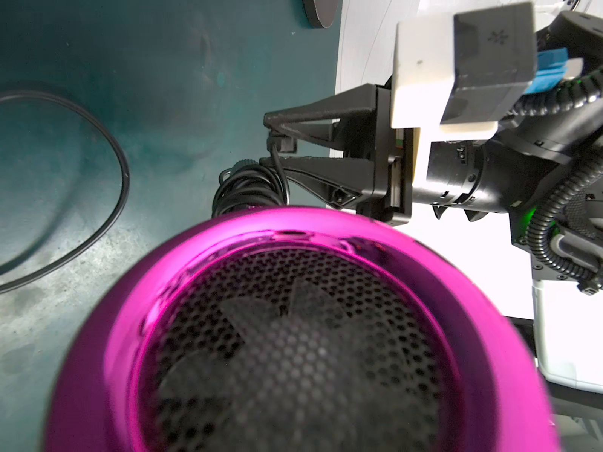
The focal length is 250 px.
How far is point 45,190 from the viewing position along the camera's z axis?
6.02 inches

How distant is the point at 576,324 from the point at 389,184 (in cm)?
23.5

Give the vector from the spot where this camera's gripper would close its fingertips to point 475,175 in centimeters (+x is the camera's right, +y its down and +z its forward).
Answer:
(12.7, -8.1, 8.8)

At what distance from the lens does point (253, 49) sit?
11.58 inches

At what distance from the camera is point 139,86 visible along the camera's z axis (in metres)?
0.189

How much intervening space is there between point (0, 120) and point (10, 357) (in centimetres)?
13.9

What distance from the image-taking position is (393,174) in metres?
0.171

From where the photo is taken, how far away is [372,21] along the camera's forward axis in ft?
1.808

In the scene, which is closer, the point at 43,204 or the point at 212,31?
the point at 43,204

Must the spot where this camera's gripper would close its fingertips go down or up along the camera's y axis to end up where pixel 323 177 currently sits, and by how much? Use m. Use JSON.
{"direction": "up", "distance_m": 0.078}

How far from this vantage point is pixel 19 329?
0.520ft

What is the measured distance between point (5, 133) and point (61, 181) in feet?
0.116

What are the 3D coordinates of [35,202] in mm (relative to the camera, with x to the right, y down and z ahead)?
(-166, -14, 150)

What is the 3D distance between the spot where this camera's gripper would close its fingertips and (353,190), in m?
0.108

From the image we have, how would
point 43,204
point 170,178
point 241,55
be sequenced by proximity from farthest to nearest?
point 241,55 > point 170,178 > point 43,204

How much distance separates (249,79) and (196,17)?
8.8cm

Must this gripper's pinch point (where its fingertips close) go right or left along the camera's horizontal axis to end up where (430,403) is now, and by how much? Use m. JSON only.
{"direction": "right", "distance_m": 0.033}

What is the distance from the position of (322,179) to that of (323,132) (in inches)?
1.99

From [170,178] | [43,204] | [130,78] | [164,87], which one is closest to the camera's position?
[43,204]

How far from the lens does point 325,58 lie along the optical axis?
0.482 m

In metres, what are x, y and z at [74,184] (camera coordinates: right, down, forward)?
(-0.156, -0.027, 0.166)

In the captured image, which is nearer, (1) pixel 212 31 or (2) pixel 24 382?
(2) pixel 24 382

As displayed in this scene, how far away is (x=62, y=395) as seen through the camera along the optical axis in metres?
0.048

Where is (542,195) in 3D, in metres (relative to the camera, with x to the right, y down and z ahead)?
(0.160, -0.019, 0.175)

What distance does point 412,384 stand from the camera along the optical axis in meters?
0.062

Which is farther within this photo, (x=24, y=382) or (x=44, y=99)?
(x=24, y=382)

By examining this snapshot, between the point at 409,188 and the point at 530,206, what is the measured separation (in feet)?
0.290
